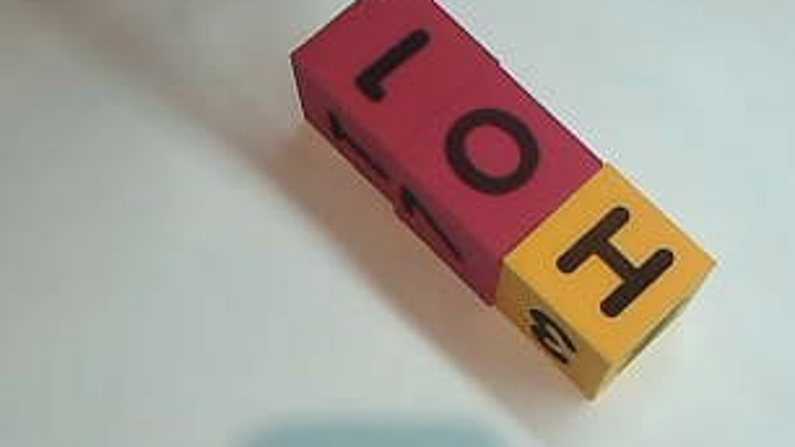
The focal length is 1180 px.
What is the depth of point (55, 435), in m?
0.400
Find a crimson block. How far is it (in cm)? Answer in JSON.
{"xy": [388, 61], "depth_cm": 37.8}
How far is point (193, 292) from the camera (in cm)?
41.8
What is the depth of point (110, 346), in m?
0.411
